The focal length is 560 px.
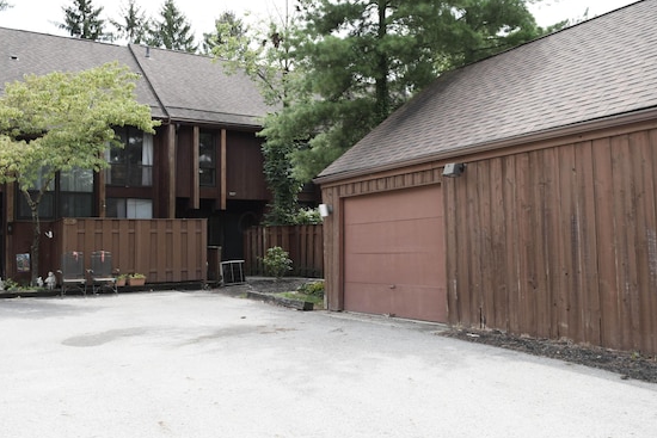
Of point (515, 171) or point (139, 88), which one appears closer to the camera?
point (515, 171)

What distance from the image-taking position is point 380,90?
43.0 ft

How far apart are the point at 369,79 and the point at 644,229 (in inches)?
324

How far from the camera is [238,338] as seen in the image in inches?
292

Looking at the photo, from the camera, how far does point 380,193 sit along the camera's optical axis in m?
9.90

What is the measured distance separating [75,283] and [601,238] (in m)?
12.4

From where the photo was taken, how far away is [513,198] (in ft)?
24.7

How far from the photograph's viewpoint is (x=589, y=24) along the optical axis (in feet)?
32.8

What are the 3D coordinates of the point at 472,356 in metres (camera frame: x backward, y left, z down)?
(-6.28, -1.59, 1.52)

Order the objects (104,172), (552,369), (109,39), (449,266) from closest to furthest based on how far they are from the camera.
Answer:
(552,369) < (449,266) < (104,172) < (109,39)

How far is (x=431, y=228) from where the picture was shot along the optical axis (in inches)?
352

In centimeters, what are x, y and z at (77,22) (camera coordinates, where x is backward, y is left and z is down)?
(-3869, 1739, -1362)

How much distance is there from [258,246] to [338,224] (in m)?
8.99

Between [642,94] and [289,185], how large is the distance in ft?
47.0

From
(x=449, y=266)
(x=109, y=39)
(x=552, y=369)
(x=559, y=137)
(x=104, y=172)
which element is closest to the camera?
(x=552, y=369)

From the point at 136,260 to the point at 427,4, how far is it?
9877 millimetres

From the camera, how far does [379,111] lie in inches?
518

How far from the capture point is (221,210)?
70.2ft

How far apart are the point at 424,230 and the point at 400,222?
0.58 meters

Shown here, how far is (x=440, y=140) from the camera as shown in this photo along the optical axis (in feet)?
29.5

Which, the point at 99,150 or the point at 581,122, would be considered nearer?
the point at 581,122

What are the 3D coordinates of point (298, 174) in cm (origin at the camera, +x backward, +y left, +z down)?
(-1398, 76, -109)

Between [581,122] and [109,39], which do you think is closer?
[581,122]
